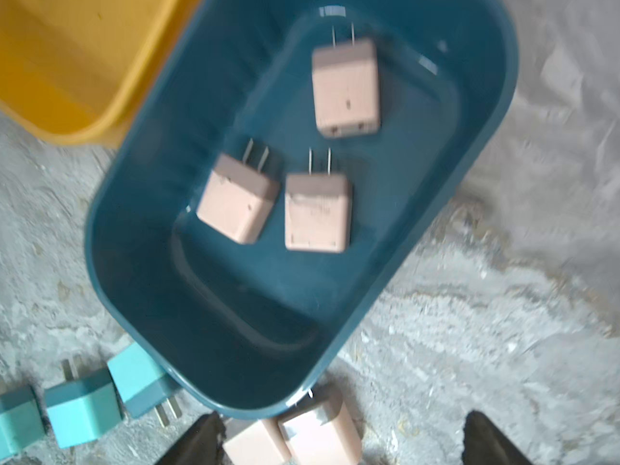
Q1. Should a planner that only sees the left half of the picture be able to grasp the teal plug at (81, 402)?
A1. Yes

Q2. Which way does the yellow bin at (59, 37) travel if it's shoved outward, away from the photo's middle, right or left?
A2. Left

